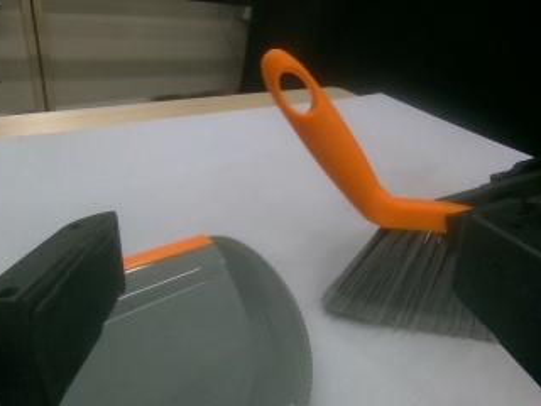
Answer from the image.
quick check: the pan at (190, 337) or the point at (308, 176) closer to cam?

the pan at (190, 337)

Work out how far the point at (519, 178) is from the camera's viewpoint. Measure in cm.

~24 centimetres

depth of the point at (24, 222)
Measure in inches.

~9 inches

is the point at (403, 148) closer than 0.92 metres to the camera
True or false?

true

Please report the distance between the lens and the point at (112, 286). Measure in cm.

~8 centimetres

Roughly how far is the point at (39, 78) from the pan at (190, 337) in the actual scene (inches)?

~55 inches

